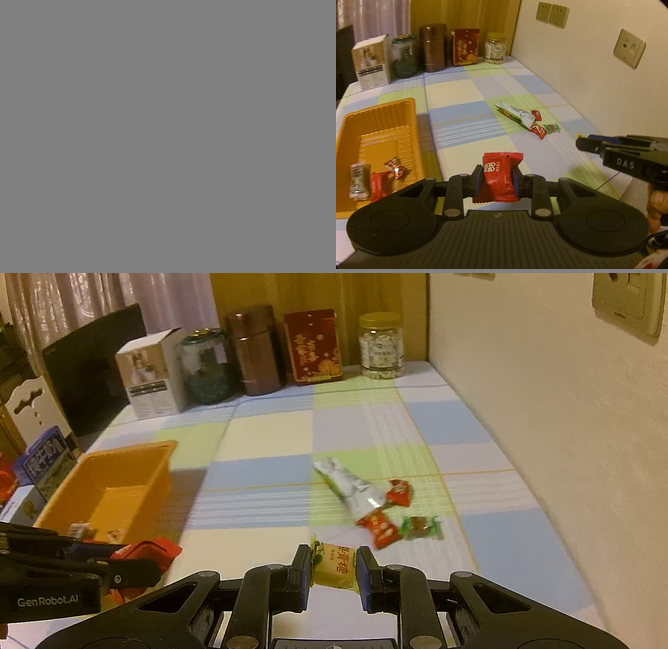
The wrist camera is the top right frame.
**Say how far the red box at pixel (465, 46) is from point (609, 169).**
0.668 m

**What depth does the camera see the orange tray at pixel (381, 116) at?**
0.307 m

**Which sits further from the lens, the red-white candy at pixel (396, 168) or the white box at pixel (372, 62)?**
the white box

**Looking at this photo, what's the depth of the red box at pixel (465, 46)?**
0.559 m

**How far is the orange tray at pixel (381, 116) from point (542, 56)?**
0.625 m

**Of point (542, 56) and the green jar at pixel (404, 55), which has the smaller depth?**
the green jar at pixel (404, 55)

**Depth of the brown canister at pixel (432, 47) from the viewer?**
0.494 m

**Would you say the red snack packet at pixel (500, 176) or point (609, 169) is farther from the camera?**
point (609, 169)

